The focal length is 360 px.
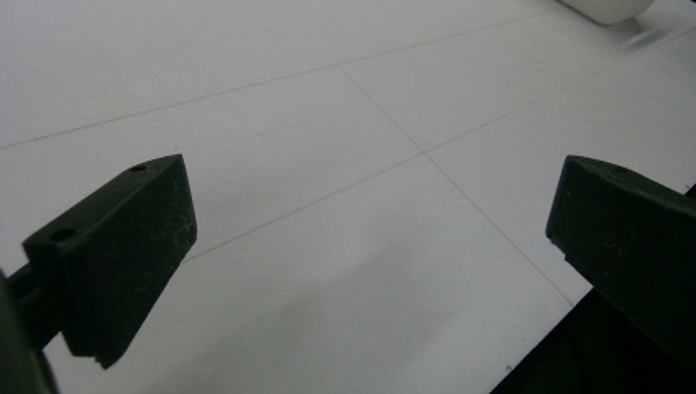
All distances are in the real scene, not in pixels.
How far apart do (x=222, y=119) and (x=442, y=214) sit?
0.429 ft

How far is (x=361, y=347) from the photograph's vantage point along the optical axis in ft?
0.457

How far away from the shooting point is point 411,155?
0.209 m

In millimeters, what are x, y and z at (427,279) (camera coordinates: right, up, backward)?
(36, -38, -162)

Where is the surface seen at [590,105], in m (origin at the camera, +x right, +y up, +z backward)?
(0.189, 0.072, -0.276)

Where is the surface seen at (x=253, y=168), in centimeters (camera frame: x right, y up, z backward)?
(-4.8, 1.5, -18.2)

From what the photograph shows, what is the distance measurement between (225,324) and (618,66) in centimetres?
39.1

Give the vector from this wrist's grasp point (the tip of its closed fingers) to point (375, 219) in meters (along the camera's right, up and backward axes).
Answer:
(0.009, -0.015, -0.069)

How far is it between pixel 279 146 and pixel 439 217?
93 mm

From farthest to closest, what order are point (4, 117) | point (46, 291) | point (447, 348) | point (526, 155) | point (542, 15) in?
point (542, 15) > point (526, 155) > point (4, 117) > point (447, 348) > point (46, 291)

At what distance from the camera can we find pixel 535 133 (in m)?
0.245

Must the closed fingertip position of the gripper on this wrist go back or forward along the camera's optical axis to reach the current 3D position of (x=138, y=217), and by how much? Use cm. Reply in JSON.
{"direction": "back", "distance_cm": 4.1}

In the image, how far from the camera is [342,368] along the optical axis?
133 mm

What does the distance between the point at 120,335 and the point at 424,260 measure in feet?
0.428

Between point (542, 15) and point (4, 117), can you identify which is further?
point (542, 15)

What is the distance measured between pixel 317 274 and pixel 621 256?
4.29 inches

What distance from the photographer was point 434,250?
17.3 cm

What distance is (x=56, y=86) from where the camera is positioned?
7.43 inches

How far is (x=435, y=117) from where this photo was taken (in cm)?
23.5

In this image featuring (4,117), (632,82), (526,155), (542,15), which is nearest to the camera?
(4,117)

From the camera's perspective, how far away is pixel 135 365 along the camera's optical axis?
0.398ft

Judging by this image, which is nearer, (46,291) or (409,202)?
(46,291)

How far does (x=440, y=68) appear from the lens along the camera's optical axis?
0.889 ft

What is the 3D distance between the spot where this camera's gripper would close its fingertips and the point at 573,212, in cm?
5.5

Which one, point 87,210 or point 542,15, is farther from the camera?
point 542,15

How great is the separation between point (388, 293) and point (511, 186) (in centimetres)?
10.7

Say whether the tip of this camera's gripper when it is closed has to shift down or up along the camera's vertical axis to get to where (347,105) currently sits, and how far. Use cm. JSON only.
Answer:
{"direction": "up", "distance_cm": 5.3}
